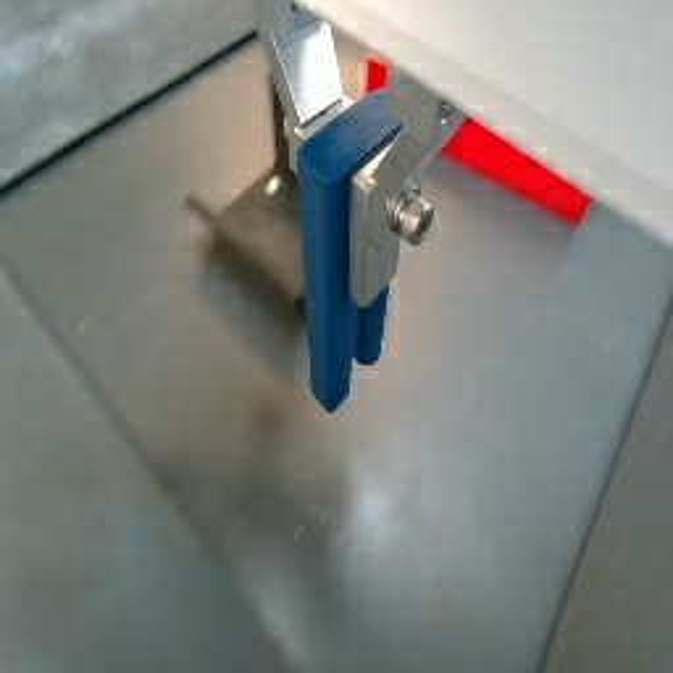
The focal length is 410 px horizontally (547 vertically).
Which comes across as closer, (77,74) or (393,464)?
(393,464)

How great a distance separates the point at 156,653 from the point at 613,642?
21.1 centimetres

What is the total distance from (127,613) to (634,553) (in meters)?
0.252

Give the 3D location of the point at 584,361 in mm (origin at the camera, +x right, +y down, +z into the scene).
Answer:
(189, 14, 299)

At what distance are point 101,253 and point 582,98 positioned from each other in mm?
368

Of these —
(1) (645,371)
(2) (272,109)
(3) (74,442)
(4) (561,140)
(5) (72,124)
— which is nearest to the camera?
(4) (561,140)

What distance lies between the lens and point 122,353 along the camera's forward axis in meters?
0.301

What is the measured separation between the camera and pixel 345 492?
25.4 centimetres

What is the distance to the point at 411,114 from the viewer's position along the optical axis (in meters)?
0.094

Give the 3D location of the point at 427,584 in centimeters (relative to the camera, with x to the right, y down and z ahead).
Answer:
(5.6, 10.6, 23.1)

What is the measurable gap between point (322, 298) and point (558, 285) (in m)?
0.269

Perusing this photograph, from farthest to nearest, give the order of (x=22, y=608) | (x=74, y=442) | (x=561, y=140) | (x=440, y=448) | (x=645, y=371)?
(x=645, y=371) → (x=440, y=448) → (x=74, y=442) → (x=22, y=608) → (x=561, y=140)

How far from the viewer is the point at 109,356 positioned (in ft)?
0.982

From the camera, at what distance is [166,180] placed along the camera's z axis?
1.281 ft

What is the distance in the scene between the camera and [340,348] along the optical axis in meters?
0.162

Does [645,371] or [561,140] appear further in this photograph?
[645,371]

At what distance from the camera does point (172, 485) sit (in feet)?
0.841

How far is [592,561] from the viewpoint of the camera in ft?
0.736

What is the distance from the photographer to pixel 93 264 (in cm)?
34.1

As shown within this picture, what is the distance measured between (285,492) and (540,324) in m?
0.215

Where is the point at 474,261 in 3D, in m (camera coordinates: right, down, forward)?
(0.123, -0.047, 0.344)

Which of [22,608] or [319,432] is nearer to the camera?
[22,608]

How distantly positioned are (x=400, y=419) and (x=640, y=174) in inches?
8.87
